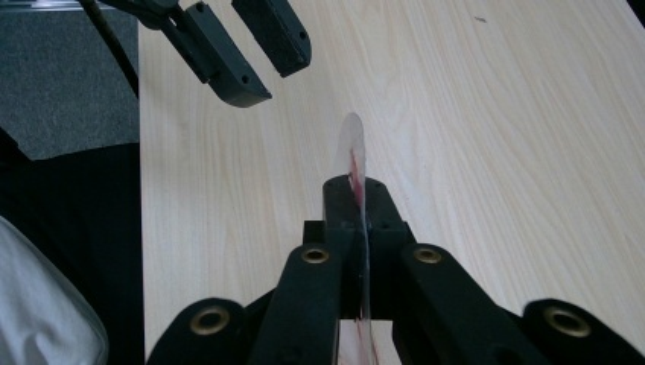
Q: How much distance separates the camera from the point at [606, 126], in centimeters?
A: Close to 35.2 cm.
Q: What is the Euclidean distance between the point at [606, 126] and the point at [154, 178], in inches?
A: 18.0 in
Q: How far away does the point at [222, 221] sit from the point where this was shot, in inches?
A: That's 10.8 in.
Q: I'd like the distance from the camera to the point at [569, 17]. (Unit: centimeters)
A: It's roughly 40.1 cm from the lens.
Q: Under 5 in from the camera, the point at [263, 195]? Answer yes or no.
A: No.
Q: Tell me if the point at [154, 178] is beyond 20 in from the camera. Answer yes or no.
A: No.
